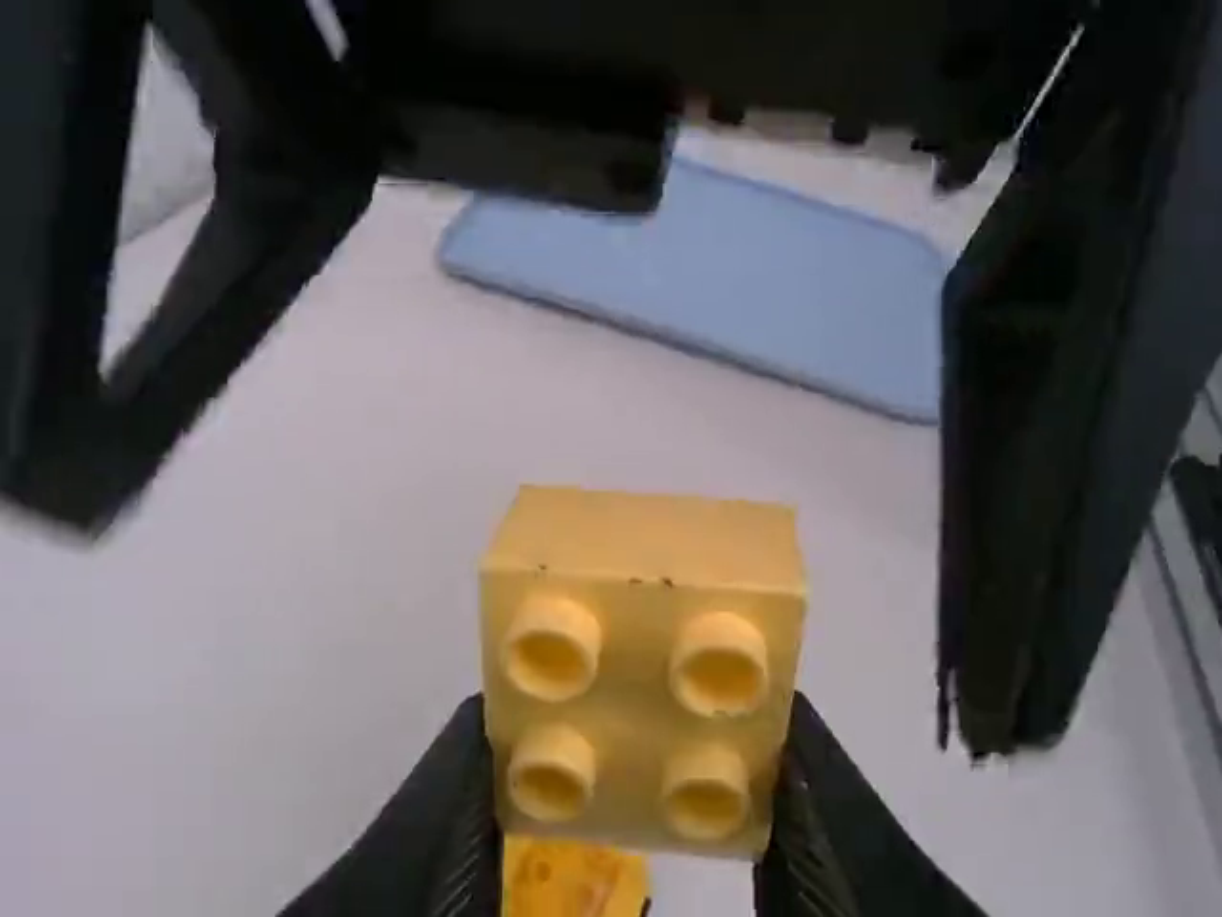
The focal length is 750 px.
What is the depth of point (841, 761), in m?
0.074
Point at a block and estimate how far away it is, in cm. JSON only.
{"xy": [644, 660], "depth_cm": 7.7}
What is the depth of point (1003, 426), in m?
0.088
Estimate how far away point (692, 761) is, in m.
0.079
